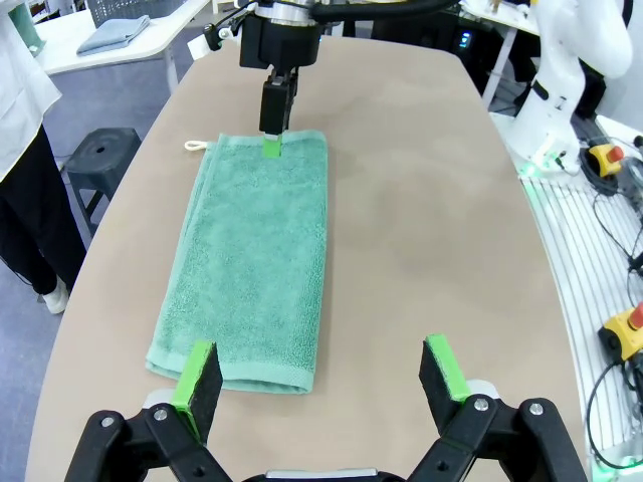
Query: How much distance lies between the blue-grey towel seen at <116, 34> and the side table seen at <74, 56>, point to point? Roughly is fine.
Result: 0.14 metres
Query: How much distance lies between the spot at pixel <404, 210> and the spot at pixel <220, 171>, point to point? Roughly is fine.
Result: 0.25 metres
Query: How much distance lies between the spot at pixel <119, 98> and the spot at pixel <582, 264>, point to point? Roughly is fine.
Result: 2.66 metres
